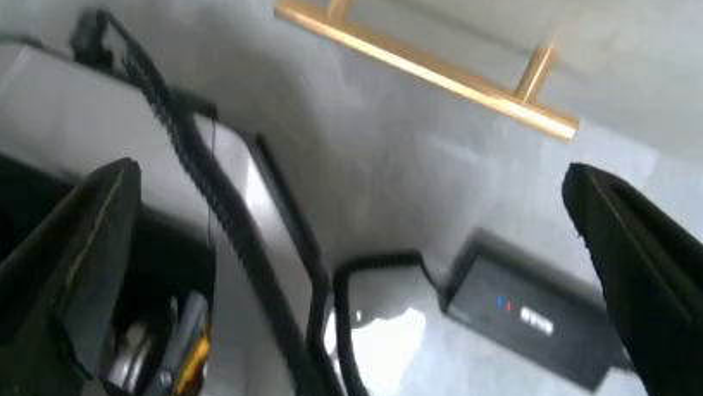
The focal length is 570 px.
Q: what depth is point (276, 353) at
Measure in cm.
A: 50.0 cm
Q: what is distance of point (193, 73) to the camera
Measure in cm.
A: 73.5 cm
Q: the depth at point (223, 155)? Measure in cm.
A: 47.6 cm
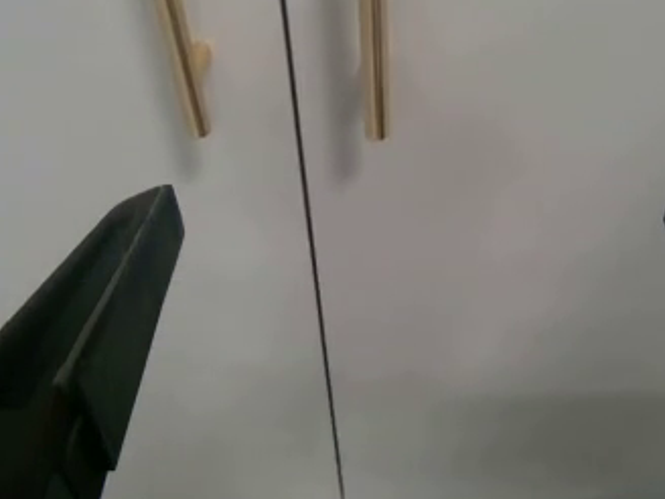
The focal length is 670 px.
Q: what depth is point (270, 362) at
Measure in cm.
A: 46.6 cm
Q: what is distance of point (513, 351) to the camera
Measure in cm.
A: 43.7 cm
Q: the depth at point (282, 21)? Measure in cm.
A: 28.0 cm
